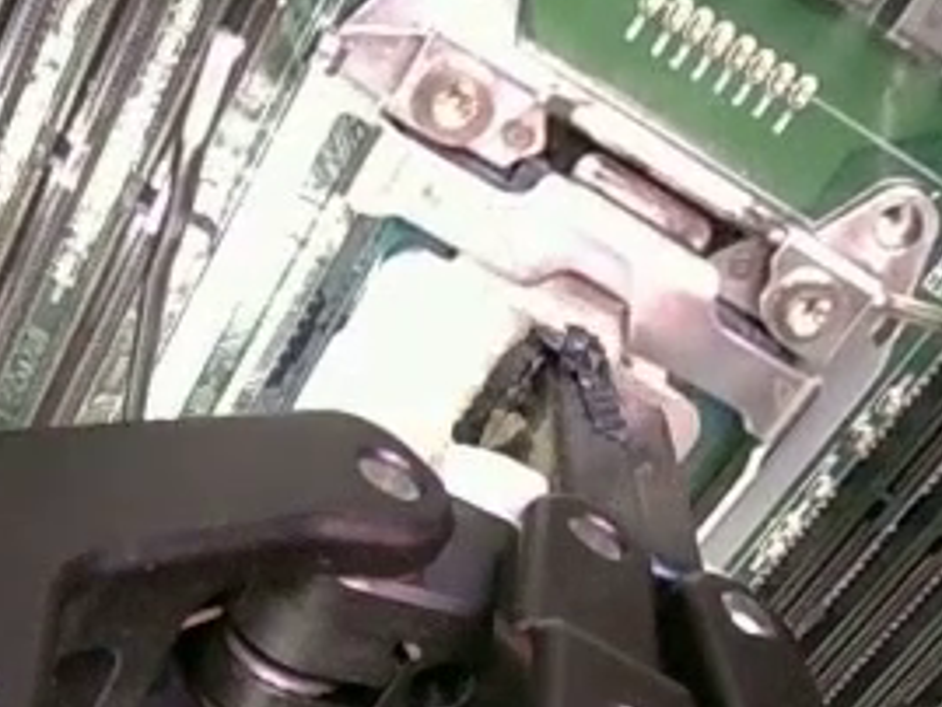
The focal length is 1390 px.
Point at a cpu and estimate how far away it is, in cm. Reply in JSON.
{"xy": [358, 379], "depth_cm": 16.4}
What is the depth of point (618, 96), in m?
0.153
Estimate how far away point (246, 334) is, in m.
0.166
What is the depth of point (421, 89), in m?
0.149
